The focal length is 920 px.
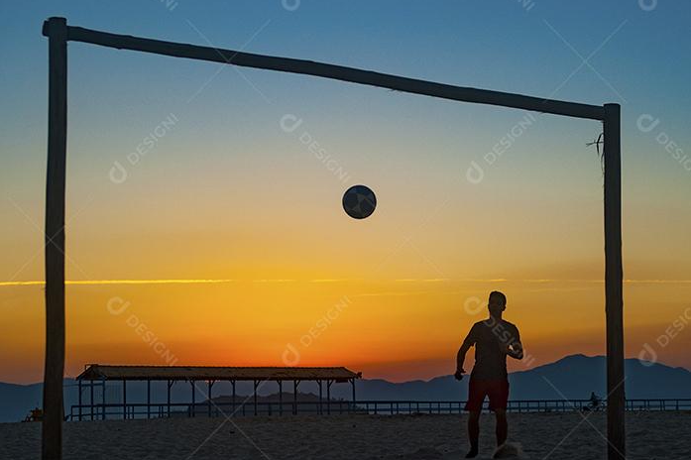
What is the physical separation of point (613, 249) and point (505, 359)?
2.68 metres

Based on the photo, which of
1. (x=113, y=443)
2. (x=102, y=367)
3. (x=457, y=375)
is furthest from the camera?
(x=102, y=367)

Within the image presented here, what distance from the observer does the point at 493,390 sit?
11.6 m

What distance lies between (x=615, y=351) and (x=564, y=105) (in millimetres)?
2658

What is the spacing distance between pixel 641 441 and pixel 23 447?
440 inches

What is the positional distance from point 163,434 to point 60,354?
1506cm

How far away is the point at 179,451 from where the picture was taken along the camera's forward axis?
15.4 metres

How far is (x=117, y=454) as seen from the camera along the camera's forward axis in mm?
15002

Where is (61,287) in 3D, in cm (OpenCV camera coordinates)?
(-229, 46, 762)

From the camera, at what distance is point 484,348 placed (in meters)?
11.7

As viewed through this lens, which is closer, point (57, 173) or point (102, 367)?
point (57, 173)

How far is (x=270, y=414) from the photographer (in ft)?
125

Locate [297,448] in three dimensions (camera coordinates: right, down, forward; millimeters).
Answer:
(-787, 3651, 15411)

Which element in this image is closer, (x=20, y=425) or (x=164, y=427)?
(x=164, y=427)

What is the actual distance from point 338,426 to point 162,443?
732 cm

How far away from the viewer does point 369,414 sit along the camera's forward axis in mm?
41032

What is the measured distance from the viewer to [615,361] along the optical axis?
9396 millimetres

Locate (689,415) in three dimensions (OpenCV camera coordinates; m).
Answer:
(12.32, 6.67, 32.17)

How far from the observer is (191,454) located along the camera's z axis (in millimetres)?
14550

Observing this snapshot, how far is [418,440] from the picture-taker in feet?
54.7

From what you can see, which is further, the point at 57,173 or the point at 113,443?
the point at 113,443

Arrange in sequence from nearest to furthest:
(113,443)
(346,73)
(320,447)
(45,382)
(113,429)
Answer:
(45,382)
(346,73)
(320,447)
(113,443)
(113,429)

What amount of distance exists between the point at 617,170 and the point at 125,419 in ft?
101
